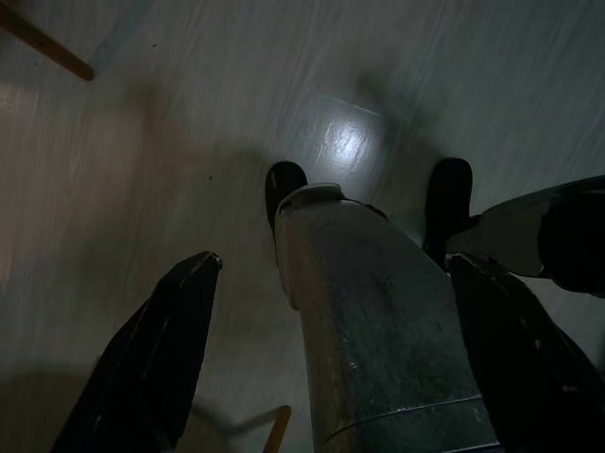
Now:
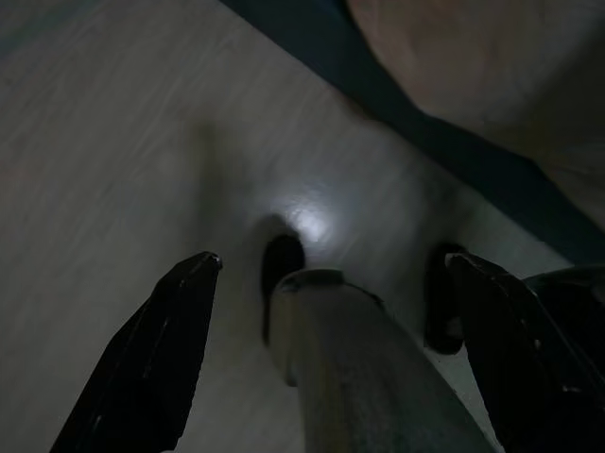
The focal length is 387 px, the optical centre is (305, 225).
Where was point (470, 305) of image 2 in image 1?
on the gripper
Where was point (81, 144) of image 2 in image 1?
[235, 98]
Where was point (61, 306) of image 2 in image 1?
[260, 260]
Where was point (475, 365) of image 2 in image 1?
on the gripper
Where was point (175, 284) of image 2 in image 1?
on the gripper
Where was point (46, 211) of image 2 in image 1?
[222, 175]
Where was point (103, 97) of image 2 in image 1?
[243, 41]
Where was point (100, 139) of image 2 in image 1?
[251, 86]
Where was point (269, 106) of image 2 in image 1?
out of view
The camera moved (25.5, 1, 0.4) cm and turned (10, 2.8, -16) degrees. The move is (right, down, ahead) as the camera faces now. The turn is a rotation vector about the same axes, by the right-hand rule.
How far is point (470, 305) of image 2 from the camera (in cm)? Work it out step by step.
In image 1: it moves with the camera, so can't triangulate
Depth ≈ 9.9 cm
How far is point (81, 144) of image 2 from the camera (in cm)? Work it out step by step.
In image 1: (235, 98)
Lens distortion: small
With the camera's turn undone = (235, 98) rotated by (-10, -2.8, 16) degrees = (246, 152)
Parallax in x = 246 − 81 = 165 px
Pixels from centre = 246 − 305 = -59 px
Depth = (focal length × move right − pixels from centre × move ahead) / parallax = (387 × 25.5 − (-59) × 0.4) / 165 = (9868.5 − (-23.6)) / 165 = 9892.1 / 165 = 60.0 cm
